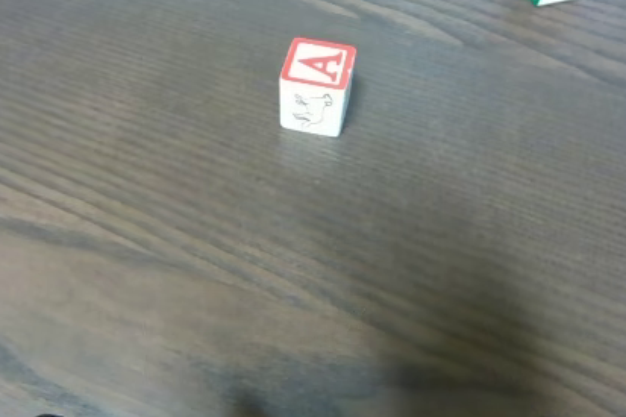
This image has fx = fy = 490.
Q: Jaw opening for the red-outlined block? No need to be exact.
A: about 0.03 m
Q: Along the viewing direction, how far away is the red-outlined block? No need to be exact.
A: about 0.22 m
